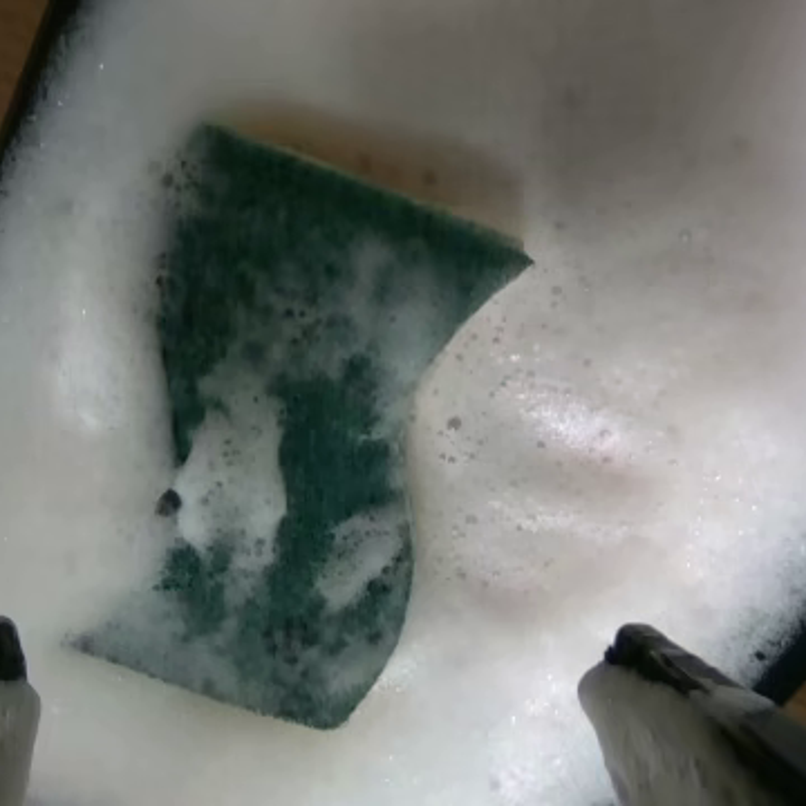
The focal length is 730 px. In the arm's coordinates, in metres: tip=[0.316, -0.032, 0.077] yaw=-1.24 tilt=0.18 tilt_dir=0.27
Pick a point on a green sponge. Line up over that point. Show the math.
Green sponge: at (298, 426)
Where the gripper would land: (307, 481)
Offset right in the picture ≈ -0.001 m
Offset up in the picture ≈ 0.012 m
Picture right, in the arm's axes = (cos(yaw), sin(yaw)) = (cos(-1.24), sin(-1.24)) = (0.325, -0.946)
Picture up, in the arm's axes = (-sin(yaw), cos(yaw)) = (0.946, 0.325)
Move = offset right × picture right + offset up × picture up = -0.001 × (0.325, -0.946) + 0.012 × (0.946, 0.325) = (0.011, 0.005) m
Goal = tip + move = (0.316, -0.032) + (0.011, 0.005) = (0.327, -0.027) m
Distance to move = √(0.011² + 0.005²) = 0.012 m
Lined up before the move (within 0.02 m)? 0.012 < 0.02, so yes
